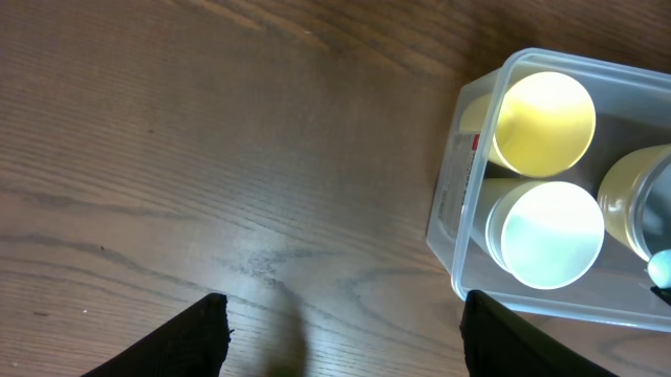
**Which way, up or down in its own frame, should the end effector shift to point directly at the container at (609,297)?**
down

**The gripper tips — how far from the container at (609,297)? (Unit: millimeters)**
418mm

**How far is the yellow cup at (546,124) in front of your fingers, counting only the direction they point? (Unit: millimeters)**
206mm

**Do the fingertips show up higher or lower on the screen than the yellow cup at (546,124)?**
lower

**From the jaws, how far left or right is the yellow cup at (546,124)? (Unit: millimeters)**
right 173mm

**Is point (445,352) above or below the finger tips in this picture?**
below

